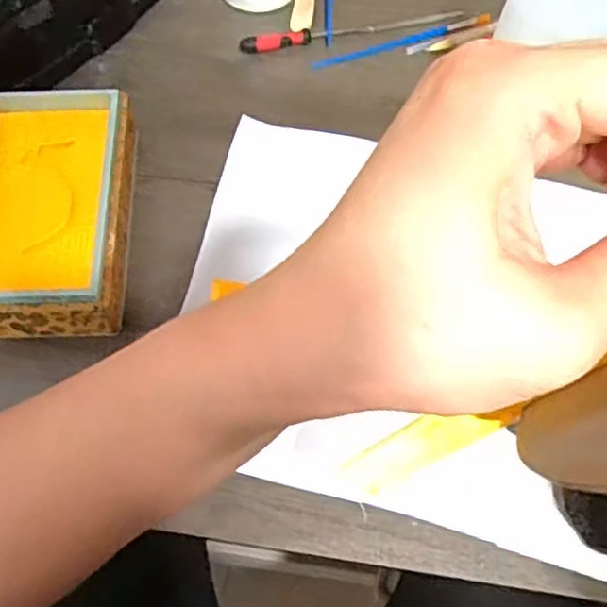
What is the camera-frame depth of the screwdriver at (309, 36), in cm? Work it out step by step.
Edges: (239, 44), (462, 18)
True span parallel to the image plane ≈ 19.3 cm
Span in pixels = √((462 − 239)² + (44 − 18)²) = 225 px
Focal length ≈ 690 px
Depth = focal length × true span / span in pixels = 690 × 19.3 / 225 = 59.2 cm
